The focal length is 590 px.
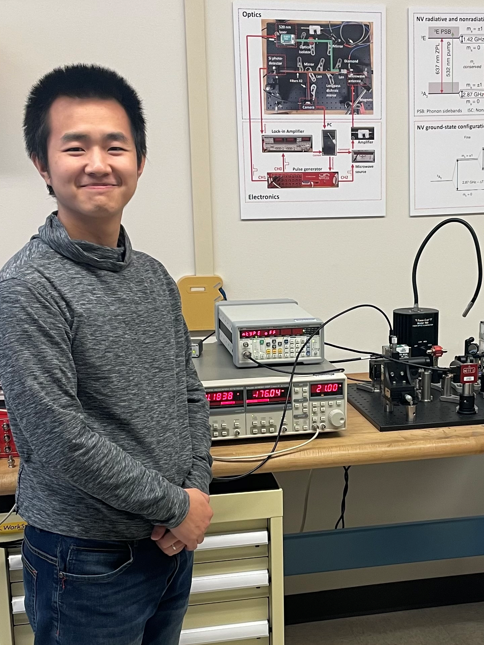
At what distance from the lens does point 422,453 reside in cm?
134

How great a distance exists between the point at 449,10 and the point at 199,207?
1060mm

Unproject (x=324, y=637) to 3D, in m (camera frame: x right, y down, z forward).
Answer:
(0.28, 1.08, 2.01)

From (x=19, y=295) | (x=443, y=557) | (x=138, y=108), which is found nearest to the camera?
(x=19, y=295)

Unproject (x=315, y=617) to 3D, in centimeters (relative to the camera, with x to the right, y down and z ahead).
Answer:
(26, 106, 211)

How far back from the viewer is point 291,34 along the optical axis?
6.27 ft

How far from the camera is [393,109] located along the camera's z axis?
6.65ft

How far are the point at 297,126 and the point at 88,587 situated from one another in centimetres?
154

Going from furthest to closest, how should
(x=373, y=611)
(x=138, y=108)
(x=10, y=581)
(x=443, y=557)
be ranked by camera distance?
(x=373, y=611) > (x=443, y=557) > (x=10, y=581) > (x=138, y=108)

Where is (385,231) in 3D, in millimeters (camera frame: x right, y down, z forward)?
(493, -312, 2069)

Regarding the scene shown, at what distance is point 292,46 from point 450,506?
1713 millimetres

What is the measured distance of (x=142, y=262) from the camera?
3.50ft

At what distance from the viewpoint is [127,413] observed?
0.93 metres

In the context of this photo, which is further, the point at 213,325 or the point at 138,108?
the point at 213,325

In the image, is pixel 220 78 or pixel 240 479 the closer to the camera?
pixel 240 479

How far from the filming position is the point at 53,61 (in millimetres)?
1773

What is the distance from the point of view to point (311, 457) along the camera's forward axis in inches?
52.0

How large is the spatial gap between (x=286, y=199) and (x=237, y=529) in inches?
43.0

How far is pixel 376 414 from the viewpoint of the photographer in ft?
5.06

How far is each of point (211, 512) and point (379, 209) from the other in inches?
52.6

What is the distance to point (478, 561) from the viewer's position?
225 centimetres

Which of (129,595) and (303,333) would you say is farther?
(303,333)

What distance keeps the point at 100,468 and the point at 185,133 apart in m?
1.32
